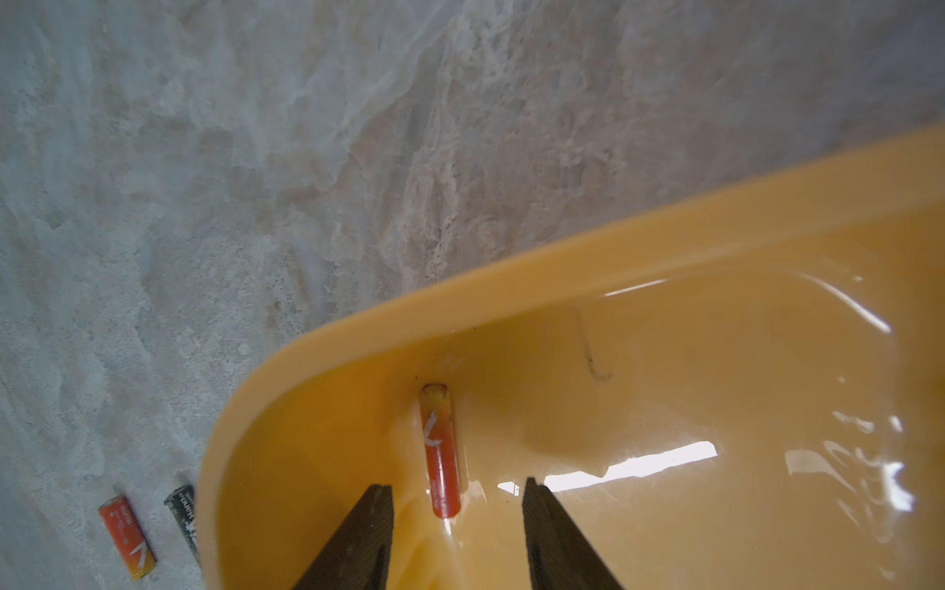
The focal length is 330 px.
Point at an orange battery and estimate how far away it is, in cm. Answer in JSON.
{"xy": [434, 396], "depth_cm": 10.6}
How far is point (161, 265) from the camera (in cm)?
13.5
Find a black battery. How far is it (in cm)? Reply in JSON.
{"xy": [178, 500], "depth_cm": 16.0}
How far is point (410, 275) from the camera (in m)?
0.108
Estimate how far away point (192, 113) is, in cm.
11.5
